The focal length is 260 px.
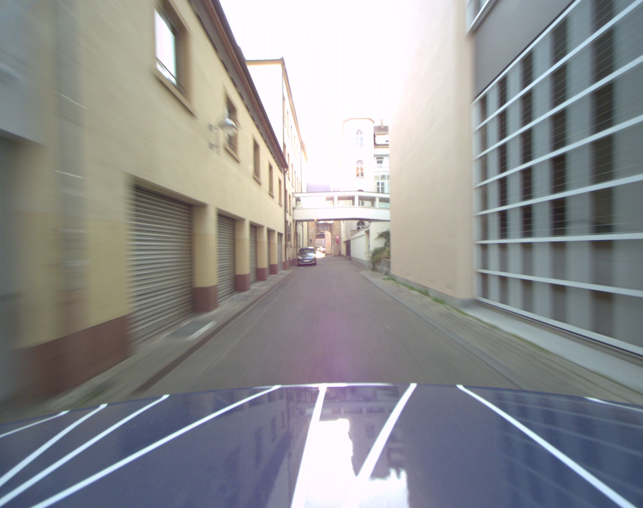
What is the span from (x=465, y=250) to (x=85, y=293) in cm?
652

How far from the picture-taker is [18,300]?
278 centimetres

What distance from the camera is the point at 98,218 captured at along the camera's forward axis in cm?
363

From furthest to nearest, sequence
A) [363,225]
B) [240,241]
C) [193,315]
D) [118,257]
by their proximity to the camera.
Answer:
[363,225], [240,241], [193,315], [118,257]

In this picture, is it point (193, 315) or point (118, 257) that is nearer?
point (118, 257)

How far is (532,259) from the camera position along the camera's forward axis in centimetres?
411

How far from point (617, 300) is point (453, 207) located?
3288 millimetres

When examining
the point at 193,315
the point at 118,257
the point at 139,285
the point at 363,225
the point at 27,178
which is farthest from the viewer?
the point at 363,225

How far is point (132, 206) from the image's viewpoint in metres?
4.81

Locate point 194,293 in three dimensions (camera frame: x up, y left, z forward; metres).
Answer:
(-1.04, 3.31, 6.95)

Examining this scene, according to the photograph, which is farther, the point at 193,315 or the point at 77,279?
the point at 193,315

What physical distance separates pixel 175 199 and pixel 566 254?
6.70 meters

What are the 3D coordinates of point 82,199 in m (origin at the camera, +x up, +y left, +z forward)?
(0.69, 3.02, 3.37)

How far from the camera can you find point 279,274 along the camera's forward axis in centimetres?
1807

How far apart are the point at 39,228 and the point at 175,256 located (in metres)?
3.94

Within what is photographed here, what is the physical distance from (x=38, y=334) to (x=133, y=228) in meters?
2.37

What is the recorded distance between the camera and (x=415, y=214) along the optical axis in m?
8.27

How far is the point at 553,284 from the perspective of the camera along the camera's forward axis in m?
3.72

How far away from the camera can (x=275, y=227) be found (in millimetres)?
16945

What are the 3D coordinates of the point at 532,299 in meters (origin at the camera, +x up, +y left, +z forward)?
(-0.72, -3.36, 4.15)

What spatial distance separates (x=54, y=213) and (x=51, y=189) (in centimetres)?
26

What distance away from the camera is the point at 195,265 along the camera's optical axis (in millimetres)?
6926

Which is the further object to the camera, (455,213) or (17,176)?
(455,213)
